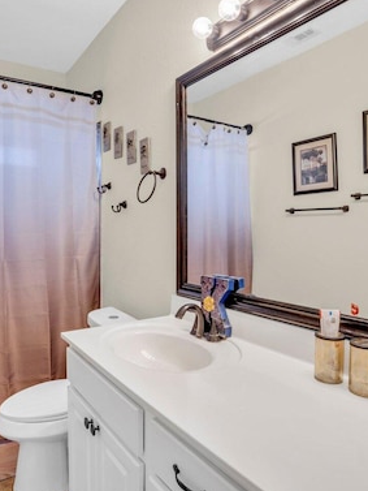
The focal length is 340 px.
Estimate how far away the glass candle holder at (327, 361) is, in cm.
83.8
